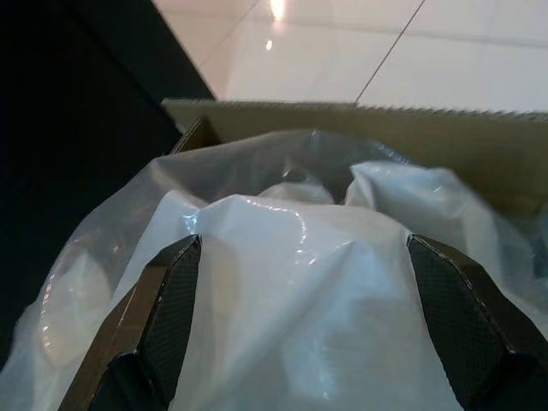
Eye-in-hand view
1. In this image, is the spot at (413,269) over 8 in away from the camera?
nope
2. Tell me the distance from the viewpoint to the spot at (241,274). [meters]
0.103 m
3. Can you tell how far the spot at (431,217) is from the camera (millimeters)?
132 mm
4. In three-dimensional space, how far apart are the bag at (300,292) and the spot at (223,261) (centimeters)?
2.7 cm
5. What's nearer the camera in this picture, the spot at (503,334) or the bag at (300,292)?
the spot at (503,334)
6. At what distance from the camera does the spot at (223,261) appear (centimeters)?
10.7 cm
